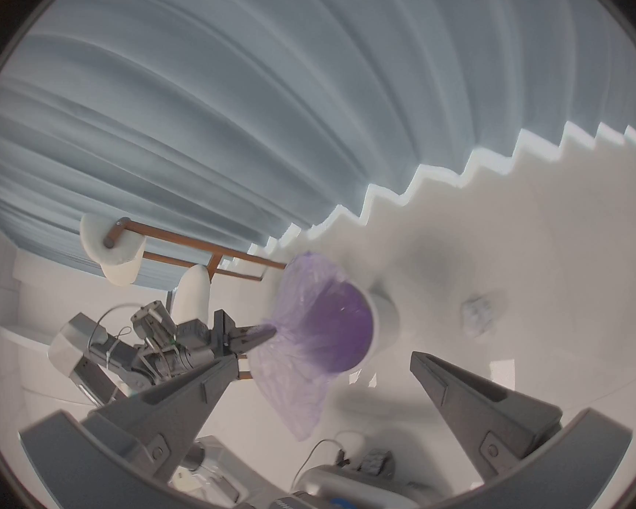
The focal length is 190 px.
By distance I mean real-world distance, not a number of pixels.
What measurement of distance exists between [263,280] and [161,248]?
2.548ft

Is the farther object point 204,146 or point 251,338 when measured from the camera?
point 204,146

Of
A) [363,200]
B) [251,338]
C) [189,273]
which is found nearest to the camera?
[251,338]

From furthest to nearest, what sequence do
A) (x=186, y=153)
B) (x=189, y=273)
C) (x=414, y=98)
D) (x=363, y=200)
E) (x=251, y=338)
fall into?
1. (x=363, y=200)
2. (x=189, y=273)
3. (x=186, y=153)
4. (x=414, y=98)
5. (x=251, y=338)

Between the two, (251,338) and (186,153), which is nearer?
(251,338)

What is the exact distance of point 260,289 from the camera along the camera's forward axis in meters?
1.043

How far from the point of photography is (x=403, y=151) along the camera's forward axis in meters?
0.515

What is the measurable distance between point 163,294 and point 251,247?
3.150m

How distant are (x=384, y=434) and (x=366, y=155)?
0.860 metres

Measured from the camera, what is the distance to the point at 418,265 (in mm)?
539

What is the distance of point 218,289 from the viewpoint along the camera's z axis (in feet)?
4.754

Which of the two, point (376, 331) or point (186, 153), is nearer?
point (376, 331)

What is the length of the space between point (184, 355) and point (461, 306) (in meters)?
0.632

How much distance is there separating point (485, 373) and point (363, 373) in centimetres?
36.7

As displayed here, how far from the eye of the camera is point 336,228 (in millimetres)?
806

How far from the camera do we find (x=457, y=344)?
0.399 m

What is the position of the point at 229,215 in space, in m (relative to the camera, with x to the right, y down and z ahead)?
(-0.372, -0.168, 0.758)

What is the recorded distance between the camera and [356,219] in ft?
2.460

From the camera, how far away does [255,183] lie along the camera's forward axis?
0.584 meters

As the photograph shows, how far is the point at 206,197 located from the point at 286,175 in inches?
12.82

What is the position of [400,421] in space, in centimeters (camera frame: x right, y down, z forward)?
(24.4, 49.8, 41.4)

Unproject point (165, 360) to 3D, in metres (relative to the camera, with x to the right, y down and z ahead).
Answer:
(-0.254, 0.170, 0.235)

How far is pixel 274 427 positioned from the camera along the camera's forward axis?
0.691 metres
